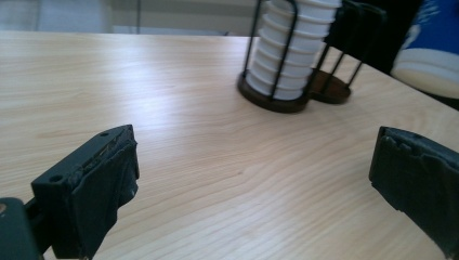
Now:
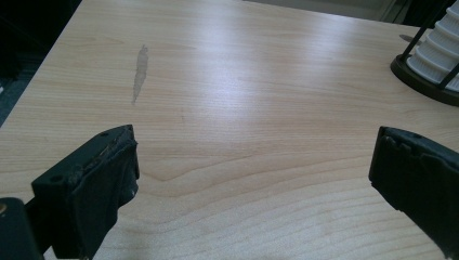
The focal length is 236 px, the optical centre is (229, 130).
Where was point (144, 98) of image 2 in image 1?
out of view
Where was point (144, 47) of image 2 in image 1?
out of view
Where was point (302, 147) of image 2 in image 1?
hidden
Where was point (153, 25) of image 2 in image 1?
out of view
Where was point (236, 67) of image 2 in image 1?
[43, 121]
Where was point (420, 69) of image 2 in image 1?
[255, 84]
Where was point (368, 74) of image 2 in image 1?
[210, 96]
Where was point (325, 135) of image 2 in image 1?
hidden
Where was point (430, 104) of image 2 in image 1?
[264, 116]
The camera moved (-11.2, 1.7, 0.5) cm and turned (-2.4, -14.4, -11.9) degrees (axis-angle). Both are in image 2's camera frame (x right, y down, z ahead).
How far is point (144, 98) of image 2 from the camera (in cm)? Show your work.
Same point in image 1: out of view, so can't triangulate
Depth ≈ 18.0 cm
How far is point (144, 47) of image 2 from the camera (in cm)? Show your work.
Same point in image 1: out of view, so can't triangulate
Depth ≈ 23.3 cm
